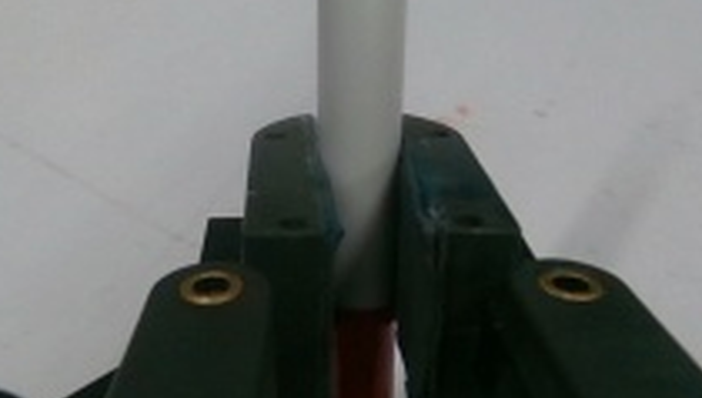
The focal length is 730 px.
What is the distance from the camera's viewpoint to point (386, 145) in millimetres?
91

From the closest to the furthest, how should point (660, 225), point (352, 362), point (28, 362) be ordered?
point (352, 362)
point (28, 362)
point (660, 225)

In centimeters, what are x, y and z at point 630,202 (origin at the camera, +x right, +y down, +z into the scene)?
(6.1, 0.1, 16.3)

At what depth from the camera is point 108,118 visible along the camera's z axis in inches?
6.98

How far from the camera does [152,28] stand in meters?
0.200

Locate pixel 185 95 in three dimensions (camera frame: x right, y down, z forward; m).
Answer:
(-0.042, -0.026, 0.183)

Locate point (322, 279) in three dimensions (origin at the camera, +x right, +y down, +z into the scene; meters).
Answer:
(-0.003, 0.009, 0.078)

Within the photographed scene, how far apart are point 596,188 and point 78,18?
0.145 metres

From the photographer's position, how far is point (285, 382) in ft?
0.256

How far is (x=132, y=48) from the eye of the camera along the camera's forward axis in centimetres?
19.4

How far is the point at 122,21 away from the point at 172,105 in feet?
0.127

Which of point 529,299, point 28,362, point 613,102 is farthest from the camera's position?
point 613,102

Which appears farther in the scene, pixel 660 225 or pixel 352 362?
pixel 660 225

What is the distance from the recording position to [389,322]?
0.310 ft

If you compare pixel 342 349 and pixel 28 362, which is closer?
pixel 342 349

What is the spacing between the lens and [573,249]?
15.5 centimetres

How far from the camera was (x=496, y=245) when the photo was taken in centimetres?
7.9

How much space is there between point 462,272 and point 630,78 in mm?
131

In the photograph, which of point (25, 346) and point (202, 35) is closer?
point (25, 346)

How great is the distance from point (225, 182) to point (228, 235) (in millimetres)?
74

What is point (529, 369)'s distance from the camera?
70 mm
